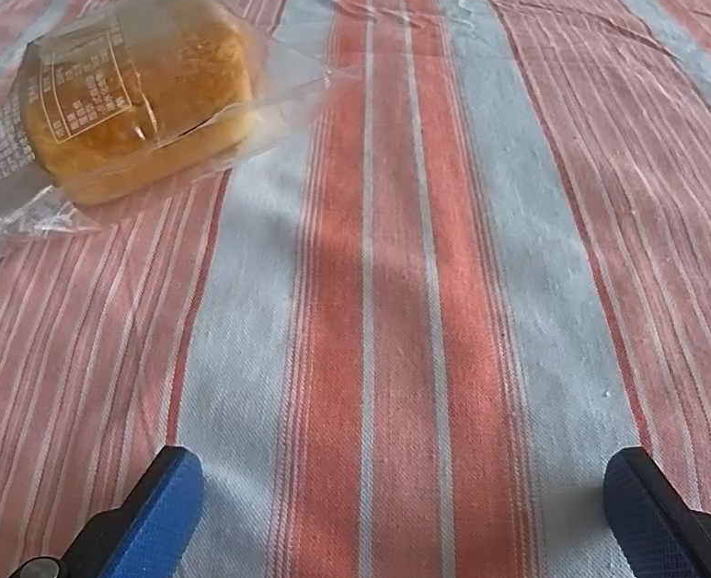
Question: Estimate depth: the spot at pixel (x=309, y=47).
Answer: Its depth is about 9.9 inches.

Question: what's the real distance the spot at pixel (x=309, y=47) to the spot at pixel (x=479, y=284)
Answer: Estimated: 6.2 inches.

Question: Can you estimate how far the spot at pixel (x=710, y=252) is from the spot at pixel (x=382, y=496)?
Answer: 5.0 inches or so.

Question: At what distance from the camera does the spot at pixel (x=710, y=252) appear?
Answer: 6.1 inches, roughly.

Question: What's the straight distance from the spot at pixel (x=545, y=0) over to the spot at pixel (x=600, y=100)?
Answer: approx 4.3 inches

